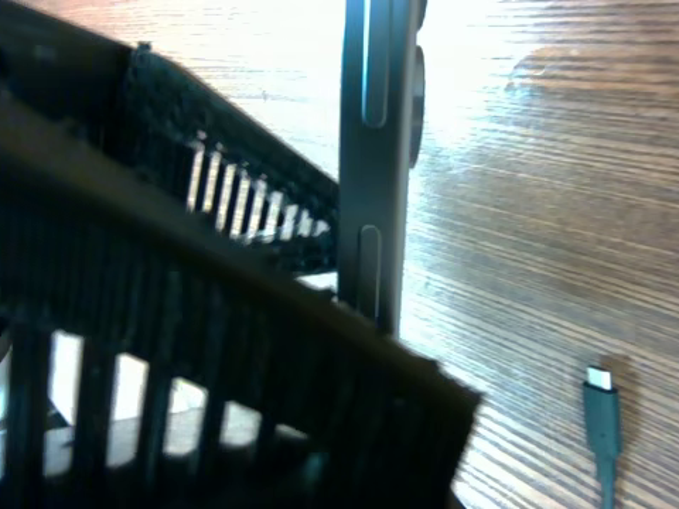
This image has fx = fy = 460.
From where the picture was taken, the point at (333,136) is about 8.9in away.
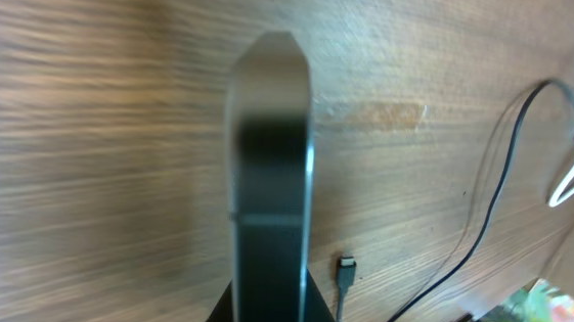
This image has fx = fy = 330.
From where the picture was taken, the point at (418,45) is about 6.5in away.
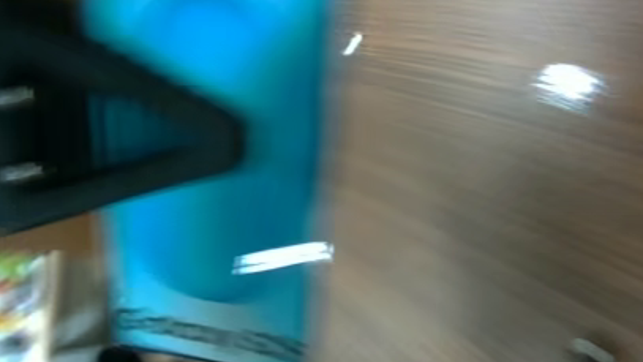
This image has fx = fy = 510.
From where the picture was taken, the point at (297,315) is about 6.1in away.
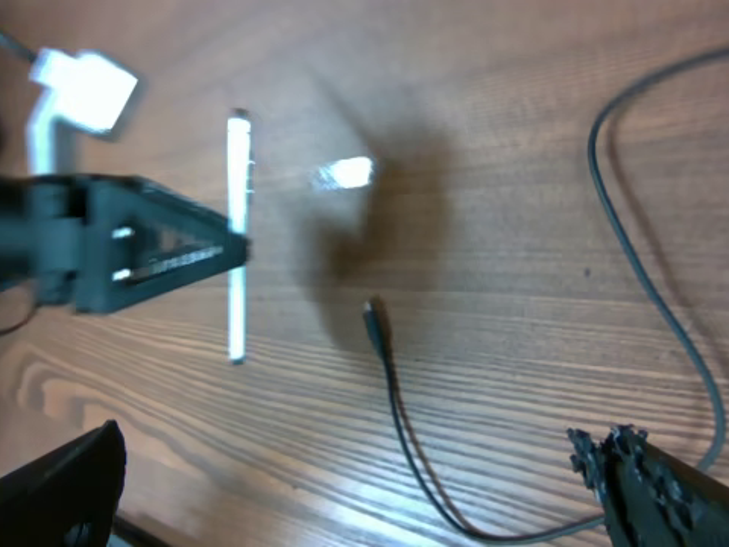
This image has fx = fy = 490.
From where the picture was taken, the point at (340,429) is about 14.4in away.
